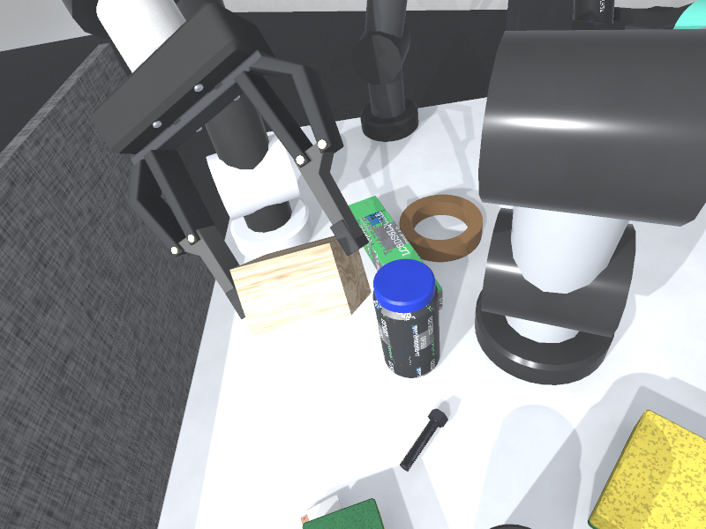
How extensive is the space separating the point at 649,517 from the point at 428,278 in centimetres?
24.2

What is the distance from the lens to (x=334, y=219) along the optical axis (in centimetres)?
25.4

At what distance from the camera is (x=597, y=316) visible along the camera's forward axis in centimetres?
38.3

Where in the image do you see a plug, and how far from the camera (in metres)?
(322,509), 0.403 metres

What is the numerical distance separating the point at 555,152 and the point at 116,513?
0.71m

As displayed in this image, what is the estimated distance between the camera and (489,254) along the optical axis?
1.323 feet

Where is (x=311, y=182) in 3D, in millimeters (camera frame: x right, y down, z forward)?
(-23, -45, 253)

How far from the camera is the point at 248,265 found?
0.854ft

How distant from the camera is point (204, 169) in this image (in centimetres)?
241.9

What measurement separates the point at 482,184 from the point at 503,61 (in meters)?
0.07

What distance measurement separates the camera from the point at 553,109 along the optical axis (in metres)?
0.23

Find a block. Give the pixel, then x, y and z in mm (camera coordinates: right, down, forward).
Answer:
(300, 286), at (-29, 12, 254)

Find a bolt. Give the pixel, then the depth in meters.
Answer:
(424, 436), 0.429 meters

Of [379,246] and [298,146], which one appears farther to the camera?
[379,246]

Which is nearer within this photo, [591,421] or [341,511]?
[341,511]

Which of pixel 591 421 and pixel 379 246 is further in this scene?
pixel 379 246

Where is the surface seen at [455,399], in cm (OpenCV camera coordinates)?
(10.3, 13.6, 46.2)

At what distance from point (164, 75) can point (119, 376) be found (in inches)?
22.56

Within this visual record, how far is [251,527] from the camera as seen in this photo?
1.341 ft

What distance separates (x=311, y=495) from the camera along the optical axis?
1.376 feet
